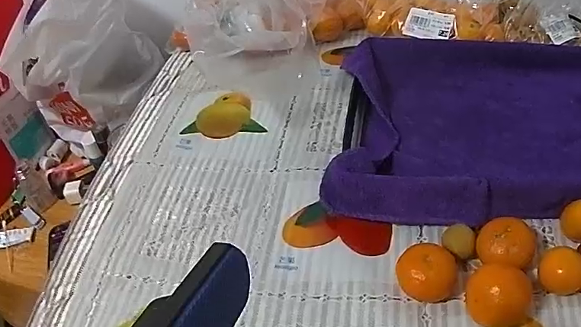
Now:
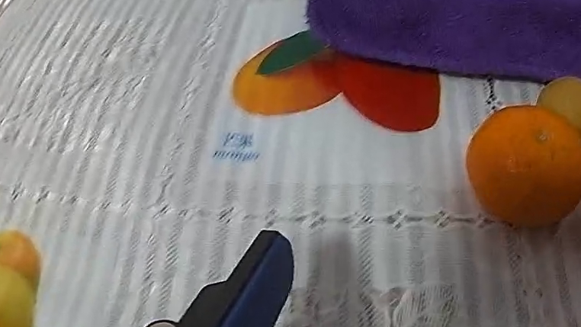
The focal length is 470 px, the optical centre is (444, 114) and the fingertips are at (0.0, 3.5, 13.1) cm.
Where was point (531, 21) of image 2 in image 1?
[436, 195]
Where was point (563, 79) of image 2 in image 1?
[456, 225]
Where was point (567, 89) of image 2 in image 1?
[455, 231]
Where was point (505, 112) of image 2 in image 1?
[414, 247]
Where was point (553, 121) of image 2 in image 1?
[437, 251]
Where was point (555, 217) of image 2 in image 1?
[438, 298]
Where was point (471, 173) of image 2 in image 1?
[397, 277]
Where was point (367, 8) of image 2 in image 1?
[349, 194]
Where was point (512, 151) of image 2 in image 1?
[413, 267]
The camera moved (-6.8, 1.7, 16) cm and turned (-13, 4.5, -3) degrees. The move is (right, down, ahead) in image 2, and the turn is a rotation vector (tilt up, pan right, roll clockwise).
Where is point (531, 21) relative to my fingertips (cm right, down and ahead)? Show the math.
Same point in image 1: (436, 195)
Lens distortion: small
Corrected for the turn = (436, 195) rotated by (13, -4.5, 3) degrees = (398, 86)
Shift in x = 398 - 531 = -133 px
Pixels from centre = 398 - 444 = -46 px
Depth = (focal length × move right - pixels from centre × move ahead) / shift = (470 × (-6.8) - (-46) × 16) / (-133) = (-3196 - (-736)) / (-133) = -2460 / (-133) = 18.5 cm
Right of the camera = (x - centre x) × depth / focal length = (531 - 444) × 18.5 / 470 = 3.4 cm
Down from the camera = (y - centre y) × depth / focal length = (21 - 114) × 18.5 / 470 = -3.7 cm
Offset = (right, down, depth) - fingertips = (3.4, -3.7, 18.5) - (0.0, 3.5, 13.1) = (3.4, -7.2, 5.4) cm
Would closing now pinch that exact spot? no
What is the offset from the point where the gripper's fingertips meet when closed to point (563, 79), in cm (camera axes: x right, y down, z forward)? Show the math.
Same point in image 1: (456, 225)
Lens distortion: small
Corrected for the turn = (456, 225) rotated by (13, -4.5, 3) degrees = (416, 116)
Shift in x = 416 - 563 = -147 px
Pixels from centre = 416 - 444 = -28 px
Depth = (focal length × move right - pixels from centre × move ahead) / shift = (470 × (-6.8) - (-28) × 16) / (-147) = (-3196 - (-448)) / (-147) = -2748 / (-147) = 18.7 cm
Right of the camera = (x - centre x) × depth / focal length = (563 - 444) × 18.7 / 470 = 4.7 cm
Down from the camera = (y - centre y) × depth / focal length = (79 - 114) × 18.7 / 470 = -1.4 cm
Offset = (right, down, depth) - fingertips = (4.7, -1.4, 18.7) - (0.0, 3.5, 13.1) = (4.7, -4.9, 5.6) cm
Would closing now pinch that exact spot? no
